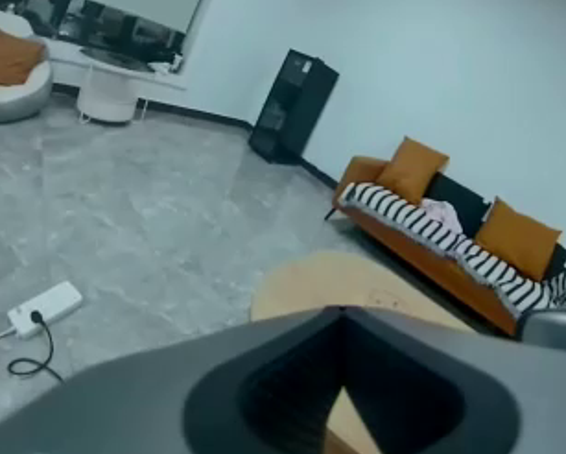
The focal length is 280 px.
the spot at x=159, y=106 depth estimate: 2.5 m.
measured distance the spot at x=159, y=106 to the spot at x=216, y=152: 0.9 m.
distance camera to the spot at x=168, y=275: 1.1 m.
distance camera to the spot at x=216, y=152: 2.2 m.
